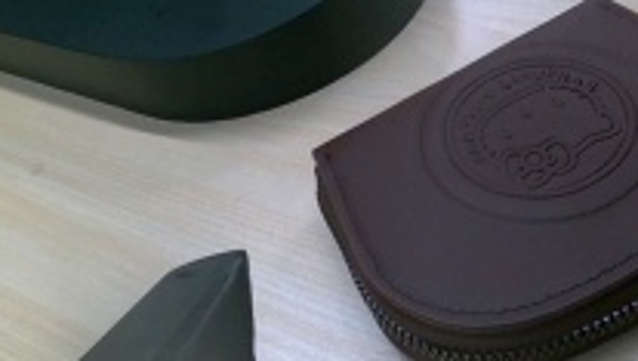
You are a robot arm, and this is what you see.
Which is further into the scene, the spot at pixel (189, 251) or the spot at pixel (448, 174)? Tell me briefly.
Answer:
The spot at pixel (189, 251) is further away.
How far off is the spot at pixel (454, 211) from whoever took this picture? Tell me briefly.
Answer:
Roughly 155 millimeters.
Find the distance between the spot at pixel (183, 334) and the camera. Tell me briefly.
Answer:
Around 78 millimeters.
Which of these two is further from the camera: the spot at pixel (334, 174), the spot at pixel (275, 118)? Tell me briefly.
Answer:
The spot at pixel (275, 118) is further.
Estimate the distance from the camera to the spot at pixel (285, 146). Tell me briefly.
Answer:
The spot at pixel (285, 146) sits about 232 millimeters away.
